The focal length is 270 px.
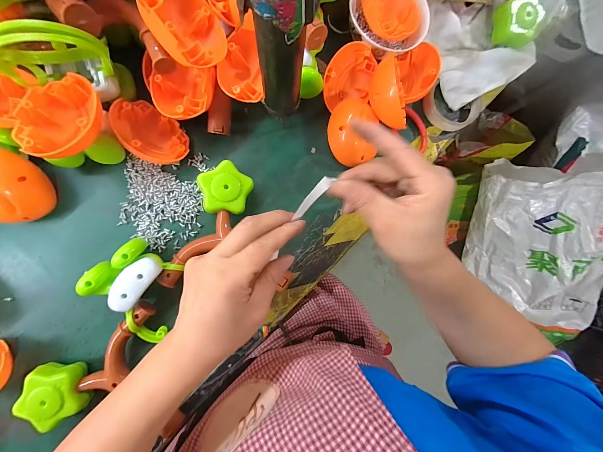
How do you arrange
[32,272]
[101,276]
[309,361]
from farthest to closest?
[32,272]
[101,276]
[309,361]

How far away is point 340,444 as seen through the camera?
186 millimetres

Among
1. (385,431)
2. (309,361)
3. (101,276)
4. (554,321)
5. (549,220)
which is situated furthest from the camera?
(554,321)

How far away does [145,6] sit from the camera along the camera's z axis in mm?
259

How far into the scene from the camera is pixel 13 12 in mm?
266

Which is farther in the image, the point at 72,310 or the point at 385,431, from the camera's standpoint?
the point at 72,310

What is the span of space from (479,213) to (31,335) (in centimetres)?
107.8

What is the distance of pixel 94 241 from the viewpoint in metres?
0.366

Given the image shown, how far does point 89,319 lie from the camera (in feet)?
1.125

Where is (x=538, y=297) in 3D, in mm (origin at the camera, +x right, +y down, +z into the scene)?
(828, 251, 941)

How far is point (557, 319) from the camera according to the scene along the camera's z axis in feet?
3.486

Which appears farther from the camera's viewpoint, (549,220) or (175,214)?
(549,220)

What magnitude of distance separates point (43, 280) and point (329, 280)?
1.260 feet

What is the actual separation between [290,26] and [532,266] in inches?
43.70

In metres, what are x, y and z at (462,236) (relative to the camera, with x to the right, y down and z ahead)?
(0.605, 0.039, 1.009)

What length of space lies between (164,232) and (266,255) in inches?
8.84

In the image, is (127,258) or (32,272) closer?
(127,258)

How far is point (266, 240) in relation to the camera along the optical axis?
20.2 cm

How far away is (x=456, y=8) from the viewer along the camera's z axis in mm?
400

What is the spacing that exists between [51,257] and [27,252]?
2.7 centimetres

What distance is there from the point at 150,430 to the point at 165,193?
26.2 centimetres

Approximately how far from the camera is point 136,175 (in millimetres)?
357

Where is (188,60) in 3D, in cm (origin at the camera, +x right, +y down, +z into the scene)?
(-11.8, -17.2, 28.1)
